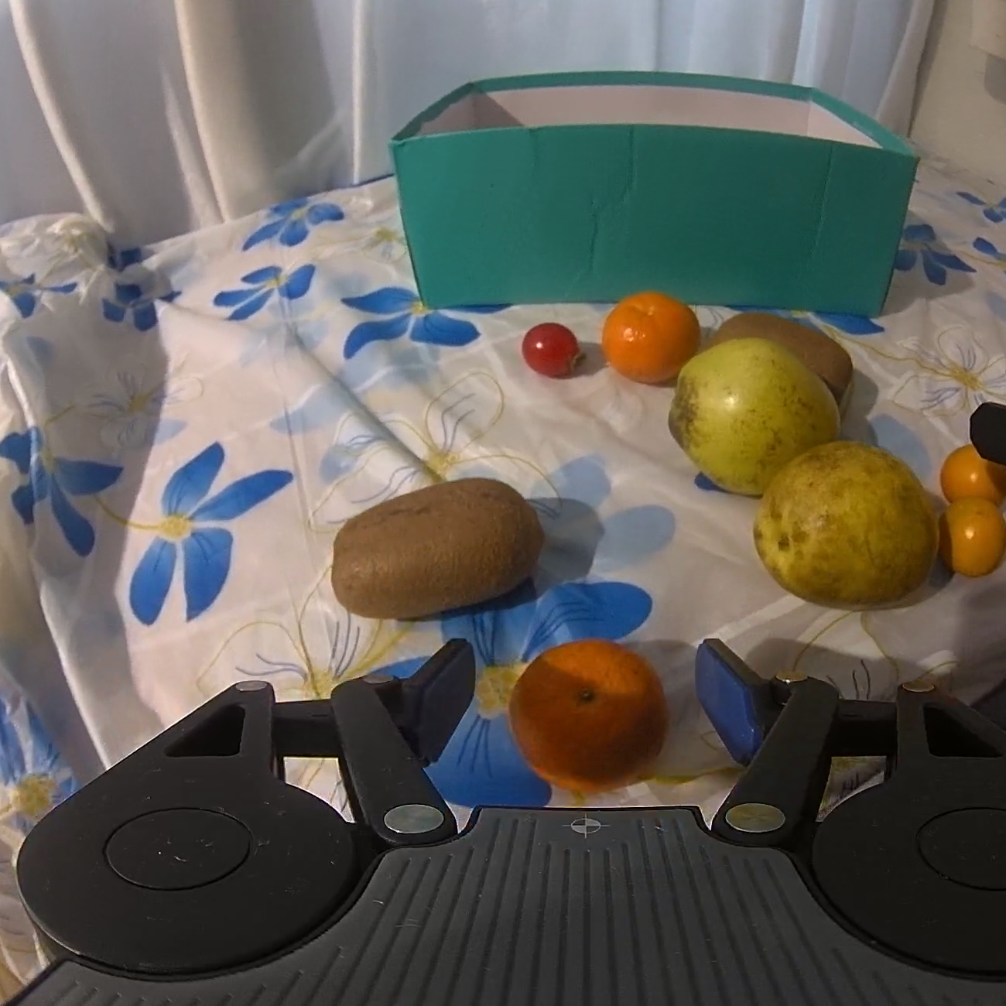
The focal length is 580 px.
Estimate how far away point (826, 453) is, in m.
0.172
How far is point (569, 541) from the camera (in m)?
0.216
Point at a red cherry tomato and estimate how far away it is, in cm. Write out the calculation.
Location: (549, 347)
Opposite edges: (532, 369), (571, 330)
Span in pixels = √((571 − 532)² + (369 − 330)²) = 55 px
Physical span ≈ 2.6 cm
Distance from the camera = focal length × physical span ÷ span in pixels = 580 × 2.6 ÷ 55 = 27.4 cm
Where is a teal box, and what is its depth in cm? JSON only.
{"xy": [549, 186], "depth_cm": 26.1}
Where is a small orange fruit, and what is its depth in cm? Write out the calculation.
Location: (588, 707)
Opposite edges: (515, 741), (663, 691)
Span in pixels = √((663 − 515)² + (741 − 691)²) = 156 px
Physical span ≈ 4.2 cm
Distance from the camera = focal length × physical span ÷ span in pixels = 580 × 4.2 ÷ 156 = 15.6 cm
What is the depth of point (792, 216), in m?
0.262
